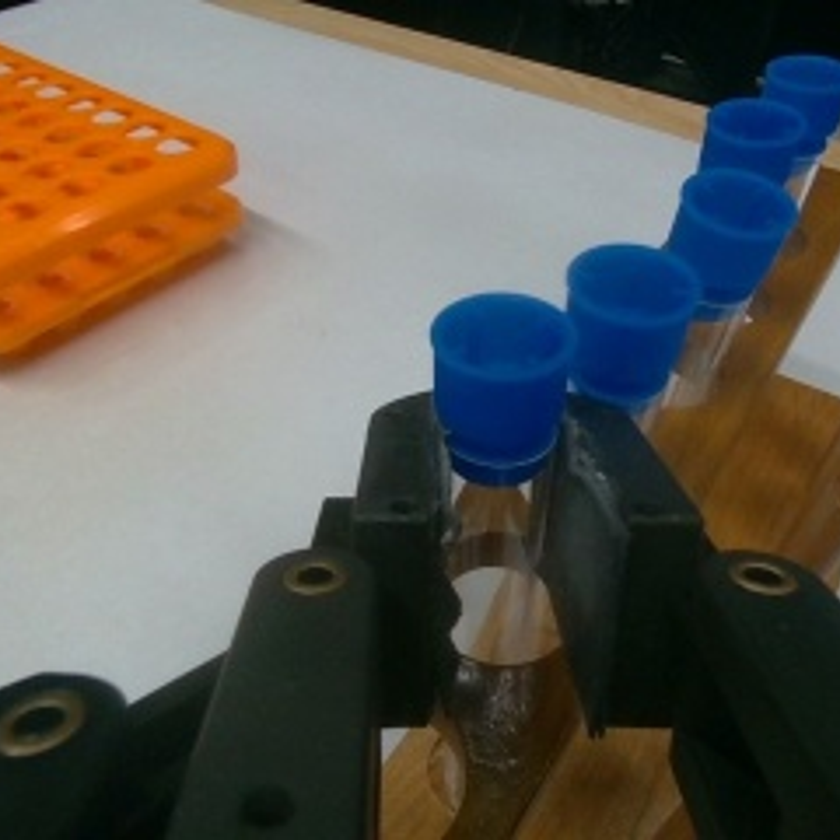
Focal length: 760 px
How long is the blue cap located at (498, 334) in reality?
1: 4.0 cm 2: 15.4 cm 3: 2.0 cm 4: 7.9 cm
3
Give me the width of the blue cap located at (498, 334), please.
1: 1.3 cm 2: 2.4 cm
1
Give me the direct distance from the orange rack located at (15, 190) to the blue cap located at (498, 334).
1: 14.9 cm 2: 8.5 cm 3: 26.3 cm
3
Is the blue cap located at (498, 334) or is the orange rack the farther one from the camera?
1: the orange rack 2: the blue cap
1
